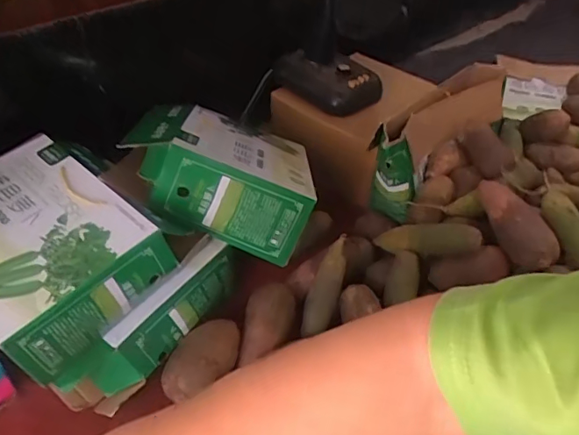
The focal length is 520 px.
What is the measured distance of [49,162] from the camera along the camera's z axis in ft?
3.015

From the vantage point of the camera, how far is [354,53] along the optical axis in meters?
1.359

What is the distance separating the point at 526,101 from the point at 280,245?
0.812 meters

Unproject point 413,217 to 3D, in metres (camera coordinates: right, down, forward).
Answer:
(0.248, -0.001, 1.037)

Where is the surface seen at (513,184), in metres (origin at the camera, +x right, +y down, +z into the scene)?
(0.422, -0.062, 0.978)

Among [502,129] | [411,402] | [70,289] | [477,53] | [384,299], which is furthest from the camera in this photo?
[477,53]

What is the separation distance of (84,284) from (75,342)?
0.098m

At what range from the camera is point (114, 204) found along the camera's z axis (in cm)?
83.6

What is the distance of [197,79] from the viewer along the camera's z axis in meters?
1.363

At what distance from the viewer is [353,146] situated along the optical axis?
114.2cm

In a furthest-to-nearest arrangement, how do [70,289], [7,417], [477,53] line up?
[477,53] > [7,417] > [70,289]

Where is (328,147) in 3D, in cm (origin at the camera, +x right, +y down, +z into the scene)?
(8.7, -15.6, 116.2)

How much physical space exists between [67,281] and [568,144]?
3.637ft

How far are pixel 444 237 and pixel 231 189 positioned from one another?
375 millimetres

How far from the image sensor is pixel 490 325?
234mm

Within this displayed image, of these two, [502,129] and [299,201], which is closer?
[299,201]

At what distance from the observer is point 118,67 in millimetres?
1344

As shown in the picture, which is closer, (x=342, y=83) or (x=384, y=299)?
(x=384, y=299)

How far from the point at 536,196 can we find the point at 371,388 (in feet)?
2.834

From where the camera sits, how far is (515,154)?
1098mm

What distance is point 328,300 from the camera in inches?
37.47

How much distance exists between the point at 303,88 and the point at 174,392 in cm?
78.0

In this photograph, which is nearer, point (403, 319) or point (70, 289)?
point (403, 319)
